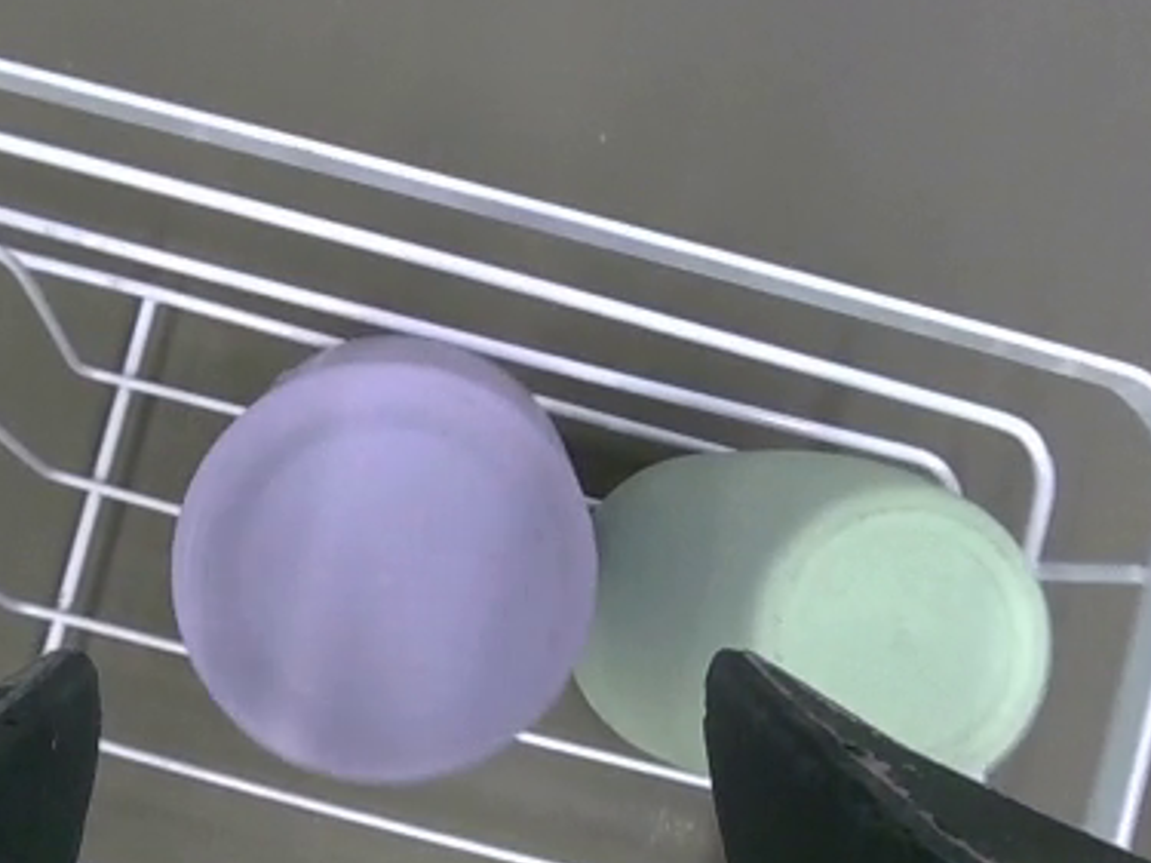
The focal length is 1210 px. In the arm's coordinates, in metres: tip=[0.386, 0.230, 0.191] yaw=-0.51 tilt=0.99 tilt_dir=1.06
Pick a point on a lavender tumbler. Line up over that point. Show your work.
Lavender tumbler: at (385, 532)
Where the gripper would land: (400, 673)
Error right in the picture ≈ -0.002 m
Error up in the picture ≈ 0.020 m
Picture right, in the arm's axes = (cos(yaw), sin(yaw)) = (cos(-0.51), sin(-0.51)) = (0.873, -0.488)
Picture up, in the arm's axes = (-sin(yaw), cos(yaw)) = (0.488, 0.873)
Move = error right × picture right + error up × picture up = -0.002 × (0.873, -0.488) + 0.020 × (0.488, 0.873) = (0.008, 0.018) m
Goal = tip + move = (0.386, 0.230) + (0.008, 0.018) = (0.394, 0.248) m
Distance to move = √(0.008² + 0.018²) = 0.01970 m
Already lined up (within 0.02 m)? 0.01970 < 0.02, so yes
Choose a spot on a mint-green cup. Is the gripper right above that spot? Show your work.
Mint-green cup: at (864, 578)
Where the gripper would land: (400, 673)
Error right in the picture ≈ 0.076 m
Error up in the picture ≈ 0.015 m
Picture right, in the arm's axes = (cos(yaw), sin(yaw)) = (cos(-0.51), sin(-0.51)) = (0.873, -0.488)
Picture up, in the arm's axes = (-sin(yaw), cos(yaw)) = (0.488, 0.873)
Move = error right × picture right + error up × picture up = 0.076 × (0.873, -0.488) + 0.015 × (0.488, 0.873) = (0.074, -0.024) m
Goal = tip + move = (0.386, 0.230) + (0.074, -0.024) = (0.460, 0.206) m
Distance to move = √(0.074² + (-0.024)²) = 0.078 m
Lined up (within 0.02 m)? 0.078 ≥ 0.02, so no
